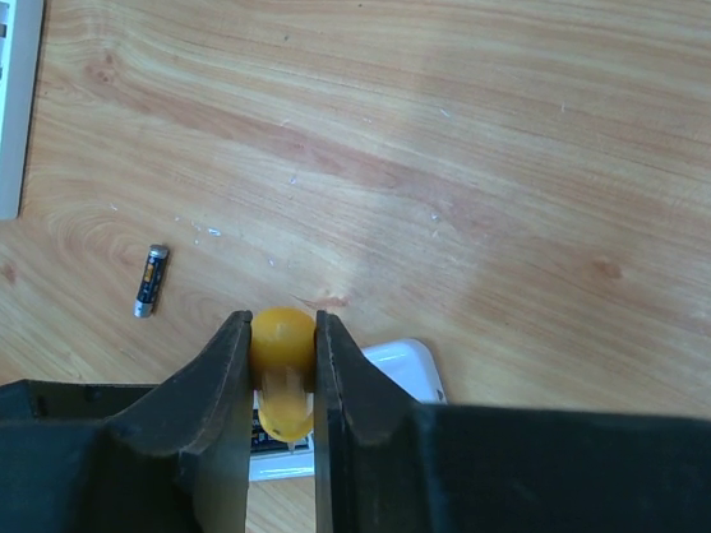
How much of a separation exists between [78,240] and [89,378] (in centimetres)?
8.9

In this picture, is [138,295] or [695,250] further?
[138,295]

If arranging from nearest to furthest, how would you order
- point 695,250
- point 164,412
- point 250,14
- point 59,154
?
point 164,412 < point 695,250 < point 250,14 < point 59,154

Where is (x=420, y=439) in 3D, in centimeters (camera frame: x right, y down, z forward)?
(0.4, 1.1, 3.5)

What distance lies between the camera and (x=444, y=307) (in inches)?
8.93

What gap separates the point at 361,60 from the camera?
23.2cm

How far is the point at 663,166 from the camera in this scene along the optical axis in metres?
0.191

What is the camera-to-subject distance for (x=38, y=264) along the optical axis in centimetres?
34.6

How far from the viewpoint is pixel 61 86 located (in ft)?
1.047

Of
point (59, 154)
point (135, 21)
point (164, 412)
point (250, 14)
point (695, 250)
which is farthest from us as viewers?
point (59, 154)

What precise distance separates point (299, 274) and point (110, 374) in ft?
0.510

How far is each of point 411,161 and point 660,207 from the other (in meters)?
0.087

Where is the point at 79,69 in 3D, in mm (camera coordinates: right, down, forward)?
(-167, -120, 311)

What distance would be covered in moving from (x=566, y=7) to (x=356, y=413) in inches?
6.95

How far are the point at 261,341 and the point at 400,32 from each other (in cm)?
15.6

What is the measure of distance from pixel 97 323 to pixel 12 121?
0.143 meters

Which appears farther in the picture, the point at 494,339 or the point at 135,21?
the point at 135,21

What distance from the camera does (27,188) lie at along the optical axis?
344 millimetres

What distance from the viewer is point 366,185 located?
236 millimetres

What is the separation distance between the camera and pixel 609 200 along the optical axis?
7.80 inches

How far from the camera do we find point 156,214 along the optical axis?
29.3cm

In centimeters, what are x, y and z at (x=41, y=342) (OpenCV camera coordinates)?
(-21.7, 5.3, 35.3)

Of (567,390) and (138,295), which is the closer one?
(567,390)
